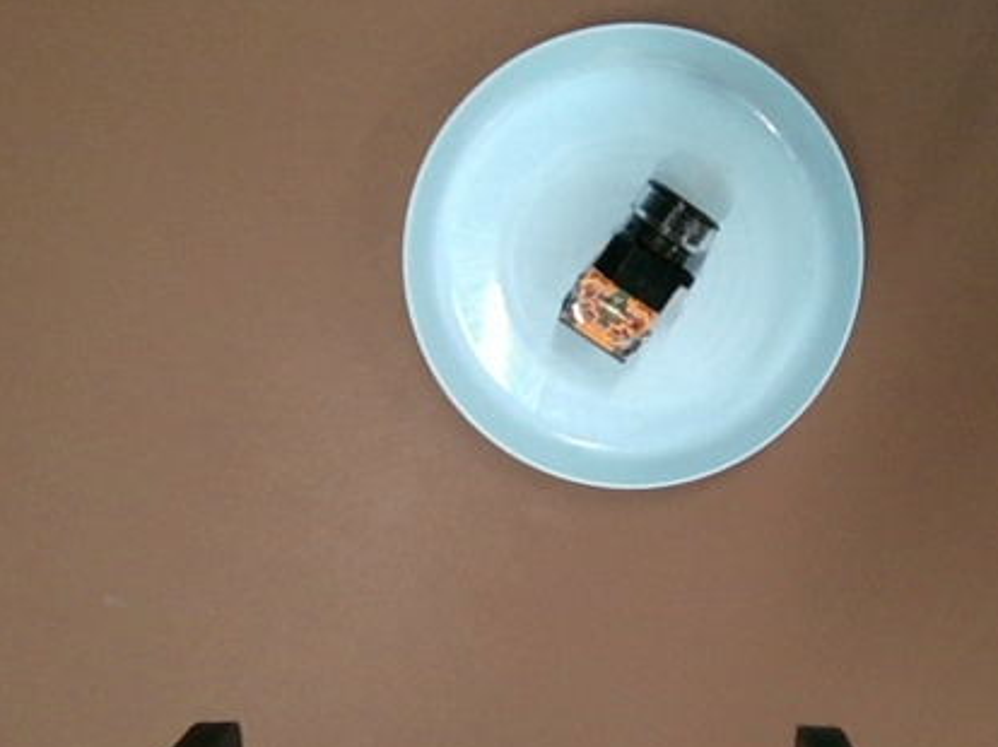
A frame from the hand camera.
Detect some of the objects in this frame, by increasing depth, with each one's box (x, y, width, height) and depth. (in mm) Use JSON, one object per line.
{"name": "small black orange bottle", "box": [559, 181, 159, 180], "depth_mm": 366}
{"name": "light blue plate", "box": [403, 24, 460, 465], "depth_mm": 381}

